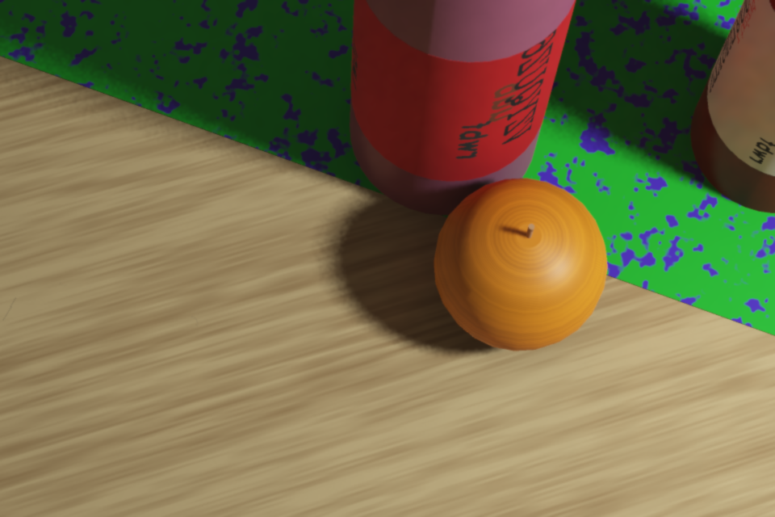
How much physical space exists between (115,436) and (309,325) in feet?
0.324

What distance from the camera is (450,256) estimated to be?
0.762 m

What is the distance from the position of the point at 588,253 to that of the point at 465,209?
0.182ft

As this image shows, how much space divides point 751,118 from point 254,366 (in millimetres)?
242

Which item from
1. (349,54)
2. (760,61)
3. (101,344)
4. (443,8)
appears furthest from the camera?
(349,54)

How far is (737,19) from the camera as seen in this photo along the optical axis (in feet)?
2.474

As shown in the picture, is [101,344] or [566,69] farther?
[566,69]

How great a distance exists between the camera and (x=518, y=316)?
0.752m

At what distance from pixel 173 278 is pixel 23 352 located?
0.074 metres

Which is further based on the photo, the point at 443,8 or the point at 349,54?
the point at 349,54

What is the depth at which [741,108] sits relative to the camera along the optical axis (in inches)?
30.23

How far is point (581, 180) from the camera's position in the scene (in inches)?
32.90

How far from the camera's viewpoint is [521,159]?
803 mm

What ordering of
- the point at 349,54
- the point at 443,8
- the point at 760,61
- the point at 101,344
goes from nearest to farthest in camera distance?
the point at 443,8, the point at 760,61, the point at 101,344, the point at 349,54

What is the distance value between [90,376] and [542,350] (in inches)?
7.94

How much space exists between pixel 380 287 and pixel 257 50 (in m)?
0.132

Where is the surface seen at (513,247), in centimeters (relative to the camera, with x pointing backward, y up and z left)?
(-74.9, 0.5, -5.2)

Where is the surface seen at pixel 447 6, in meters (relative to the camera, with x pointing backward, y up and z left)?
(-0.644, 0.090, -0.022)

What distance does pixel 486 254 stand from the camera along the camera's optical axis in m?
0.751

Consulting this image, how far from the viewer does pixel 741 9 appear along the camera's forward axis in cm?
75.0

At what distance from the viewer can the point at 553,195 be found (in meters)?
0.764

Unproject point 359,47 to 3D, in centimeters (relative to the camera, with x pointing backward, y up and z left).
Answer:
(-73.3, 8.6, 1.1)
